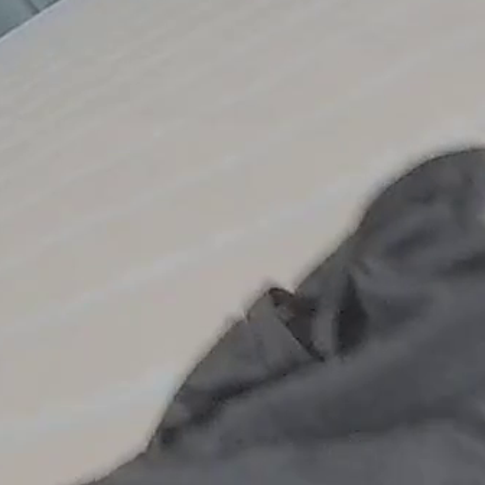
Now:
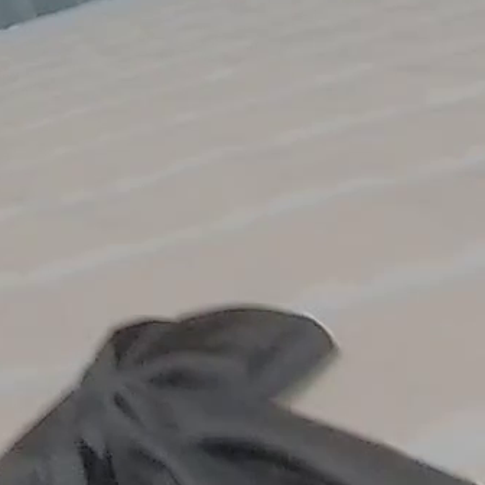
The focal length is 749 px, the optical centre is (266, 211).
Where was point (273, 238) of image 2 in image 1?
[398, 95]
